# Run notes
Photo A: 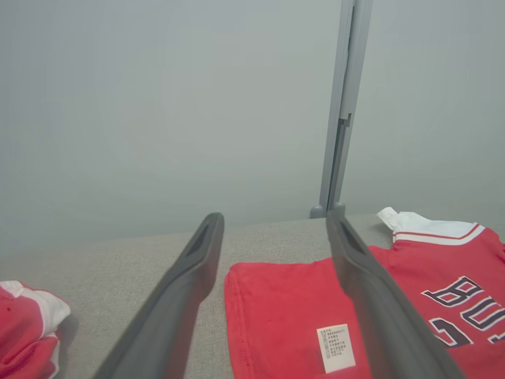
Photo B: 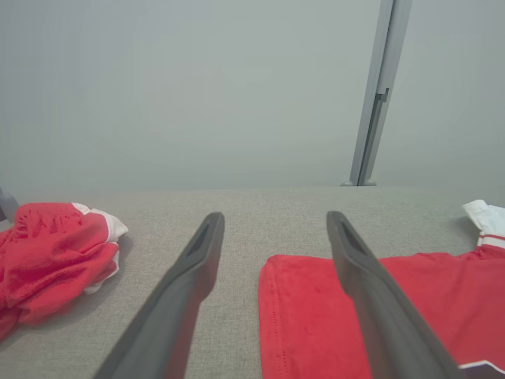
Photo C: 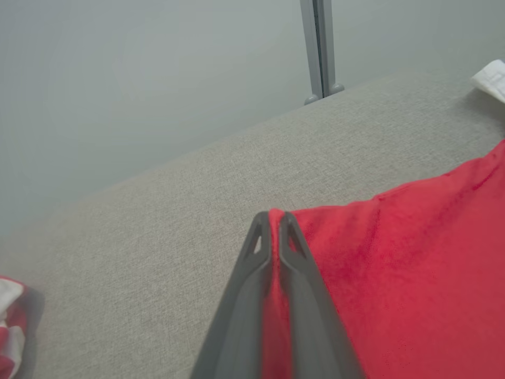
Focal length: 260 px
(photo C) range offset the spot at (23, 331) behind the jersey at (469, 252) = 6 cm
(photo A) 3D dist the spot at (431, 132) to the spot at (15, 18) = 98 cm
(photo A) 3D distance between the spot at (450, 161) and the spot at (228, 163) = 69 cm
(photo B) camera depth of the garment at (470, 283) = 23 cm
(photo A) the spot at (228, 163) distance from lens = 65 cm
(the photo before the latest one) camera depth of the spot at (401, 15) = 56 cm
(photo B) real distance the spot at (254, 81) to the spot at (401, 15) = 38 cm
